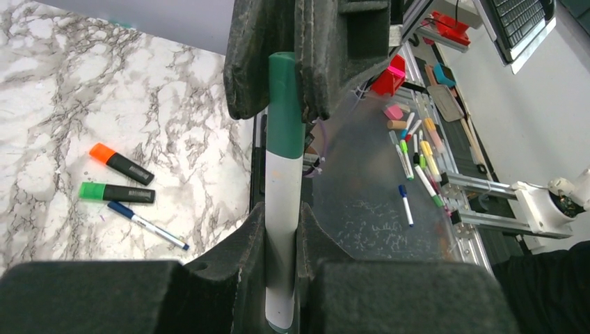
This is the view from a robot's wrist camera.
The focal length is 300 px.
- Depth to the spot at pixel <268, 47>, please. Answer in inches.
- Depth: 3.6 inches.
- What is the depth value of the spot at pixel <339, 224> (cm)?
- Roughly 62.1 centimeters from the viewpoint.
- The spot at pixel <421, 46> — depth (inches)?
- 120.8 inches.
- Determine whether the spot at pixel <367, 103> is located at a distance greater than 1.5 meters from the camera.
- No
